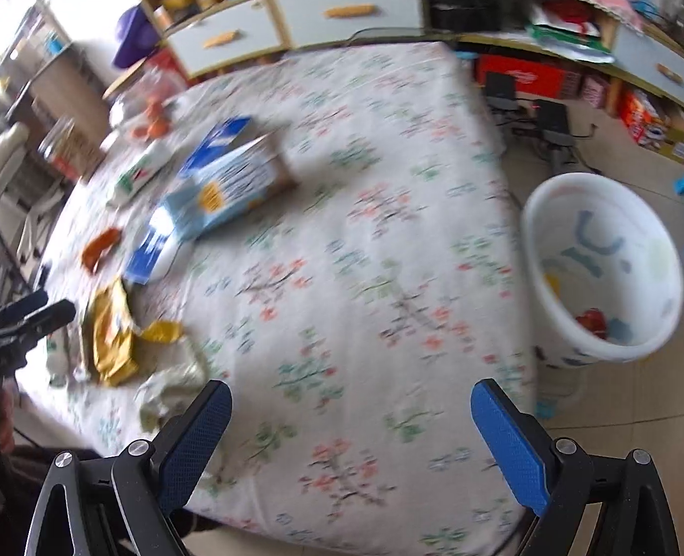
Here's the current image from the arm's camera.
Of pixel x=538, y=218 and pixel x=499, y=138, the camera is farther from pixel x=499, y=138.
The vector from pixel x=499, y=138 to pixel x=253, y=139 has a length of 42.3 centimeters.
Behind pixel x=485, y=520, at a greater camera distance, sits pixel x=522, y=200, by 44.7 centimeters.
From where the picture was taken, pixel x=253, y=139 is about 32.3 centimeters away.
